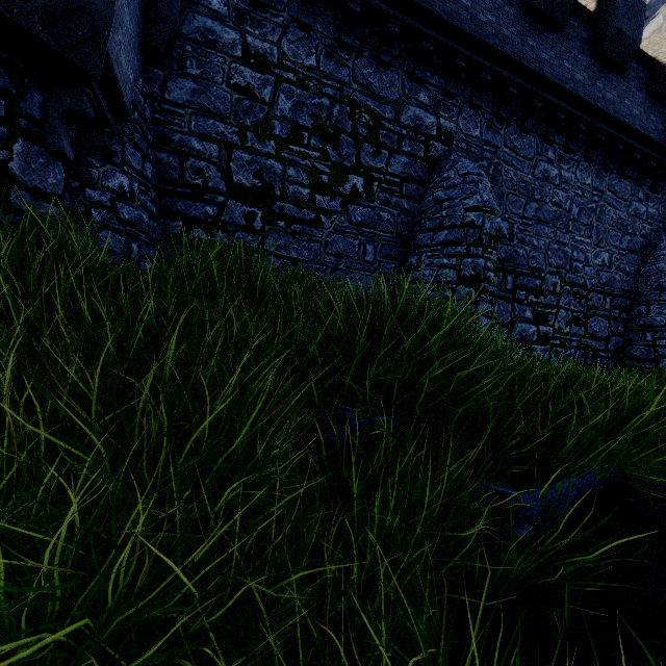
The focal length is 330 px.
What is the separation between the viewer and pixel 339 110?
7715 mm

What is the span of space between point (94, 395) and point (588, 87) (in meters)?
14.5

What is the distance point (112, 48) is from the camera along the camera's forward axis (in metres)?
4.32

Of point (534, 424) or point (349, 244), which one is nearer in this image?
point (534, 424)

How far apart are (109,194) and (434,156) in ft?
24.8

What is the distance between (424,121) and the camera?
859 cm

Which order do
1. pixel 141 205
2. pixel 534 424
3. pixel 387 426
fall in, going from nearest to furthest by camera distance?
1. pixel 387 426
2. pixel 534 424
3. pixel 141 205

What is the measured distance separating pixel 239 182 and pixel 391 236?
3834 mm

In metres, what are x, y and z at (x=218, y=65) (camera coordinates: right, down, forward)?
(-2.31, -5.38, 6.68)

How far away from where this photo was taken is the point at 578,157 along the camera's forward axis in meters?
10.9

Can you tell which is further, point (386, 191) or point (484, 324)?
point (386, 191)

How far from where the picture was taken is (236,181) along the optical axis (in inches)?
275

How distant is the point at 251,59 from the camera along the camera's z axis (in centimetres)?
691

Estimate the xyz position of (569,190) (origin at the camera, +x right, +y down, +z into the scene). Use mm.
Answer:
(7720, -4632, 10859)

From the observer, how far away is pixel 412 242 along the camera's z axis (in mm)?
8562

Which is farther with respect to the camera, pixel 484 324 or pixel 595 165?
pixel 595 165

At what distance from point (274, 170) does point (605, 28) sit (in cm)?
1098

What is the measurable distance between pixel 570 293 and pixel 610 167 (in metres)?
4.46

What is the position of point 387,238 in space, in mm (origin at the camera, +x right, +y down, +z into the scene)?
(1388, -2393, 8461)

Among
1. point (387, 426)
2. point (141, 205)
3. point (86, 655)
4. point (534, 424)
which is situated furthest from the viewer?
point (141, 205)

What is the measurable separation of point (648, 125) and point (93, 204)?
16.5 m

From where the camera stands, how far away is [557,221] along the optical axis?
10758 millimetres

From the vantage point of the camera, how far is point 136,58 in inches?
221
